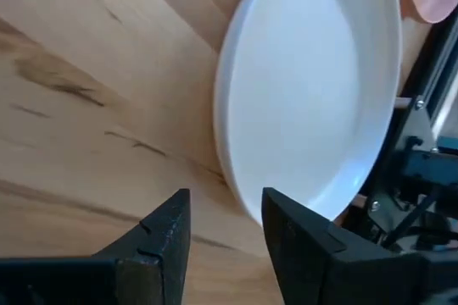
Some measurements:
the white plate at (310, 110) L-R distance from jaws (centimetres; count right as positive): 6.5
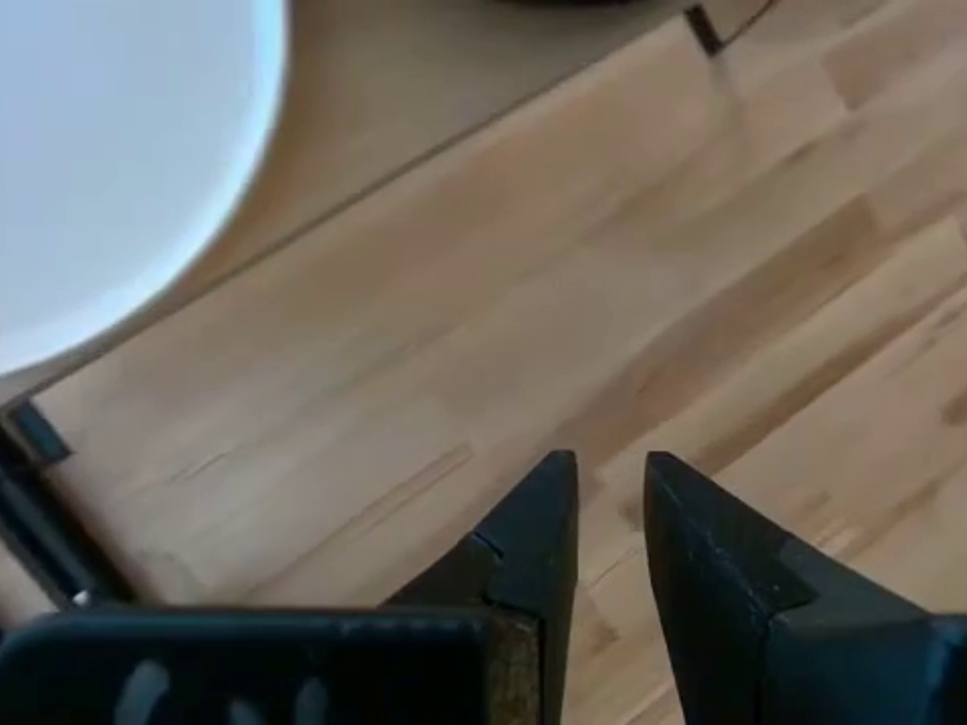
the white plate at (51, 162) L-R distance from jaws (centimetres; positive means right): -14.5
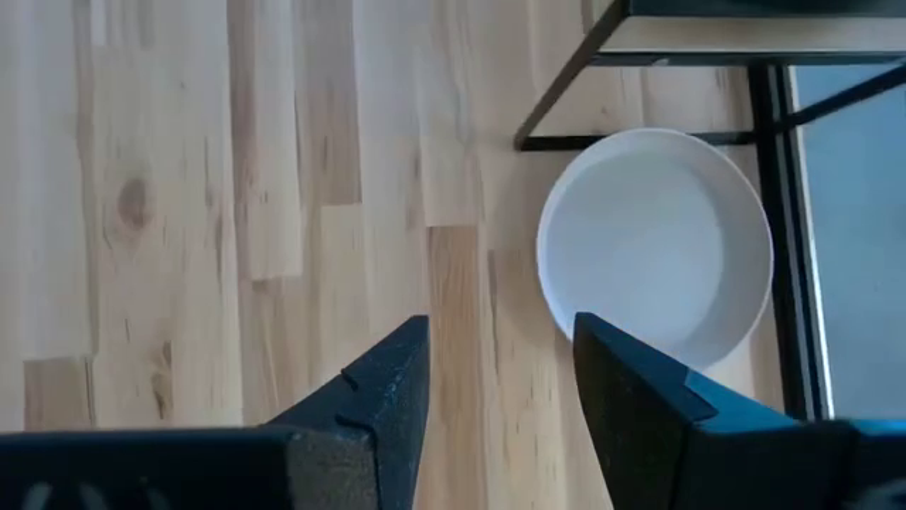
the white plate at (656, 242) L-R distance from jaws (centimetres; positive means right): 14.0
